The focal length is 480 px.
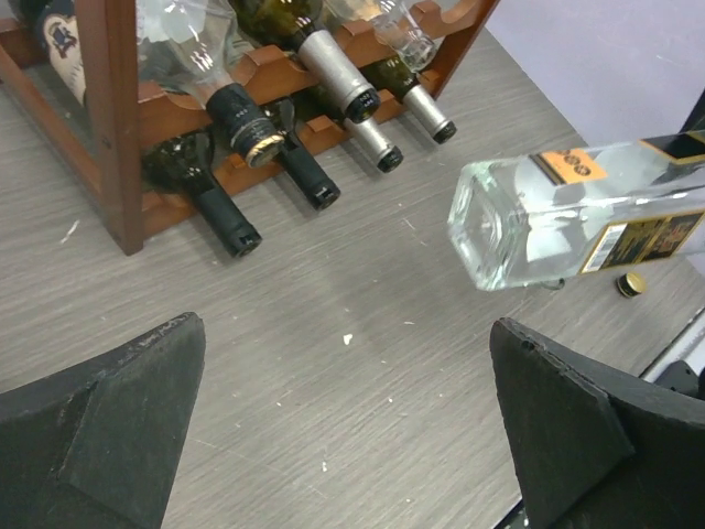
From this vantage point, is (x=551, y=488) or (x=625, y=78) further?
(x=625, y=78)

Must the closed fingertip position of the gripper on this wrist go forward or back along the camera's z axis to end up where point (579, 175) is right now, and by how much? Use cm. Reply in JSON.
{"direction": "forward", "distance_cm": 11.9}

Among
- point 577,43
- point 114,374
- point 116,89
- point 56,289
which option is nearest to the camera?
point 114,374

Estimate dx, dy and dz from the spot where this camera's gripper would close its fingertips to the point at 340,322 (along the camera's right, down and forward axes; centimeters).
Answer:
(-0.8, 3.2, 27.1)

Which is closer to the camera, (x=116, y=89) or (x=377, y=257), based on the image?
(x=116, y=89)

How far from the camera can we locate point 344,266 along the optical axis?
450mm

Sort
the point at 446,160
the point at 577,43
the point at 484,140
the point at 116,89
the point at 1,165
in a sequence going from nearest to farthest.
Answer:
the point at 116,89 → the point at 1,165 → the point at 446,160 → the point at 484,140 → the point at 577,43

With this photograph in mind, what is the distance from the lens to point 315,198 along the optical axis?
0.435m

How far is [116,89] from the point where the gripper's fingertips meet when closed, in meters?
0.188

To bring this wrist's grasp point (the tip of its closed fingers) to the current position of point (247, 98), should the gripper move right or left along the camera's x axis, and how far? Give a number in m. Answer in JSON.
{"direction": "left", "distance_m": 0.064}

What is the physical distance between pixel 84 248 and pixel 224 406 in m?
0.167

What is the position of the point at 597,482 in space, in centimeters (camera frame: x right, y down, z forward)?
(4.3, 3.9, 8.3)

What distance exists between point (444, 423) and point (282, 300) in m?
0.175

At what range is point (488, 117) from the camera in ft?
2.119

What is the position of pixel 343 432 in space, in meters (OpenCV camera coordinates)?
(-0.007, 0.133, 0.374)

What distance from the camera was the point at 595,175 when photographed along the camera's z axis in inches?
10.59

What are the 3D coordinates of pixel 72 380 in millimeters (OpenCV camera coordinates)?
(-54, 22, 91)

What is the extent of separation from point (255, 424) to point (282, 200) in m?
0.212

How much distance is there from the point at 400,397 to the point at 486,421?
0.084 m

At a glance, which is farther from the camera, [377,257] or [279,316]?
[377,257]

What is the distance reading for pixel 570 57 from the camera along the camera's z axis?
70.4 cm

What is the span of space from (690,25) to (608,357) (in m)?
0.431

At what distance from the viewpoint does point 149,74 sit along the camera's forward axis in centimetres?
30.8

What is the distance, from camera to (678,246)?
0.294 meters

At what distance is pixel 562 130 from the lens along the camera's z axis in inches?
27.38

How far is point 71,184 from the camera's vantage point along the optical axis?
0.395m

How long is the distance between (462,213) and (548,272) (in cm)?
6.2
